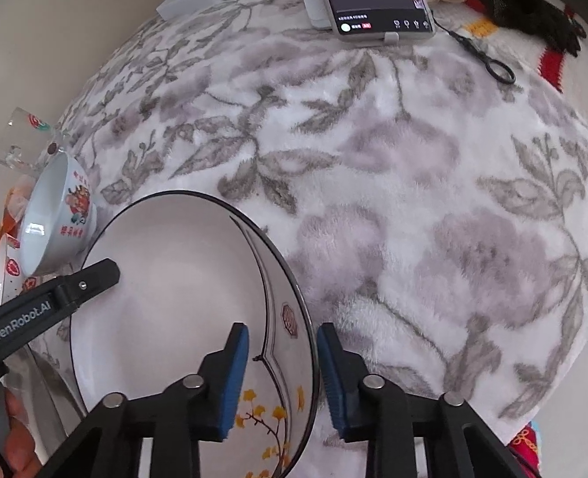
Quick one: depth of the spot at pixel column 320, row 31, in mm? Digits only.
174

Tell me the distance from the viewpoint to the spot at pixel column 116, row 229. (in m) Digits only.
0.147

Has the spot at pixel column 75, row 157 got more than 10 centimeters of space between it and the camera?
yep

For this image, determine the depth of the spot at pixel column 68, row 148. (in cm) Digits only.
26.5

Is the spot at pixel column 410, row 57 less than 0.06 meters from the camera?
nope

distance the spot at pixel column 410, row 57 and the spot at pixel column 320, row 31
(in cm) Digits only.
7.9

